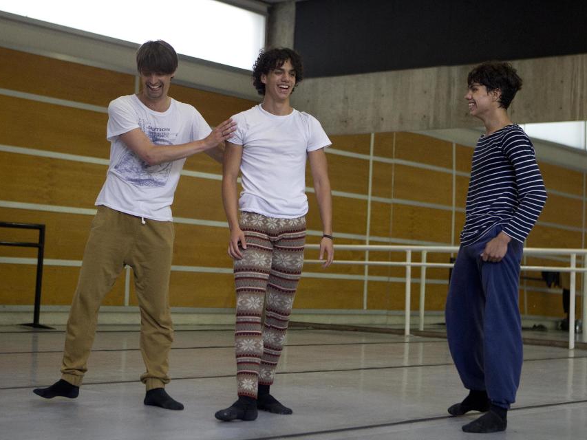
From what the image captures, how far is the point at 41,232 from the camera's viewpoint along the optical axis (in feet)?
22.9

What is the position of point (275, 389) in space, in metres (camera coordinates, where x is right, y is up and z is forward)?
(-0.08, -0.71, 3.85)

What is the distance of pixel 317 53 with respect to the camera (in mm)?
9149

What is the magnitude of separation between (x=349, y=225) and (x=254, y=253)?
21.7 feet

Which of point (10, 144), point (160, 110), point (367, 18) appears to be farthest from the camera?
point (367, 18)

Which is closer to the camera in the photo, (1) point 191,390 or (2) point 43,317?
(1) point 191,390

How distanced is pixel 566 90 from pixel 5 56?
178 inches

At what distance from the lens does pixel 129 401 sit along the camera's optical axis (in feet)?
10.8

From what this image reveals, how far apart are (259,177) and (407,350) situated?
3391 mm

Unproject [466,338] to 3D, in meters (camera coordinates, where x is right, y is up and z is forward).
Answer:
(0.60, -0.41, 3.19)

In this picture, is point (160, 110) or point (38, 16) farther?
point (38, 16)

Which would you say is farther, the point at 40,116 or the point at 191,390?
the point at 40,116

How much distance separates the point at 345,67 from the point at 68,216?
10.1 ft

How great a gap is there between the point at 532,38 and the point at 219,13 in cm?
304

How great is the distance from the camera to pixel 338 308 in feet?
31.8

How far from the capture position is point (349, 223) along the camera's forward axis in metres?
9.65

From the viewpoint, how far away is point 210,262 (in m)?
8.75

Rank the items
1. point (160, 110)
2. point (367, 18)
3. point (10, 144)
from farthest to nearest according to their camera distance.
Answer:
1. point (367, 18)
2. point (10, 144)
3. point (160, 110)

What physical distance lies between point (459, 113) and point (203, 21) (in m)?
2.62

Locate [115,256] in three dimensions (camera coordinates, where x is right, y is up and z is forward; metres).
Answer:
(-0.63, -0.13, 3.26)

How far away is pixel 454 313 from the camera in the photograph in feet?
10.5

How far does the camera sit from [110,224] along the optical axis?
324 cm

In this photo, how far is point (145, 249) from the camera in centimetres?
327
